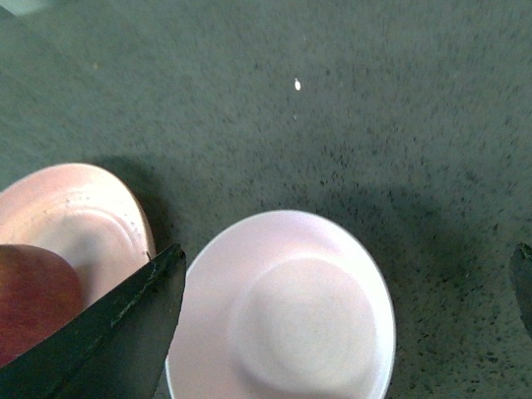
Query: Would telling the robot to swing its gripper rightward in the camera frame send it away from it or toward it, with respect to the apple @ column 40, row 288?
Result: away from it
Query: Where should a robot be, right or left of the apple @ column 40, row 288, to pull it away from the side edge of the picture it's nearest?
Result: right
